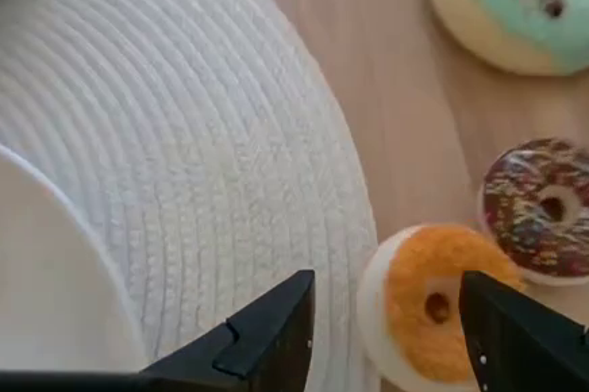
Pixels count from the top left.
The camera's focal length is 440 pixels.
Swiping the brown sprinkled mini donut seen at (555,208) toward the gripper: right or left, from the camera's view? left
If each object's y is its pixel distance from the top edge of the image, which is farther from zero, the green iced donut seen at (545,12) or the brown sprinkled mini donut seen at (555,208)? the brown sprinkled mini donut
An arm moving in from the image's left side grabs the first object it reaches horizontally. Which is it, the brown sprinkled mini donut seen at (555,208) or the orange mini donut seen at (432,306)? the orange mini donut
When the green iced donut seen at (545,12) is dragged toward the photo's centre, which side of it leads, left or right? left
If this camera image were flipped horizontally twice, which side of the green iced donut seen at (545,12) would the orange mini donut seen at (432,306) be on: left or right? left
